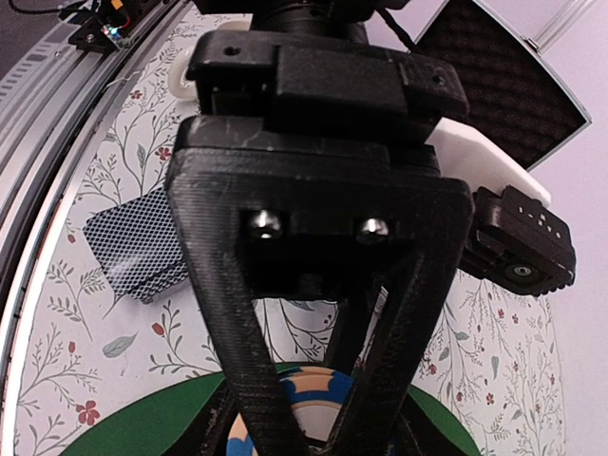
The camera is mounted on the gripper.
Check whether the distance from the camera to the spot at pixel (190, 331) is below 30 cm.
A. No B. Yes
B
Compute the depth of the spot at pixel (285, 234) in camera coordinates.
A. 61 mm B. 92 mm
A
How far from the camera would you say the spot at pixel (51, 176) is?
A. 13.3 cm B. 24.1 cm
B
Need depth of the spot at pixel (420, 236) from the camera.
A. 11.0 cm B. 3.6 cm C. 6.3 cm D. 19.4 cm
C
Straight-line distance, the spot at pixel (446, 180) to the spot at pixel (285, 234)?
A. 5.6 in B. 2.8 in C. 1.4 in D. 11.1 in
C
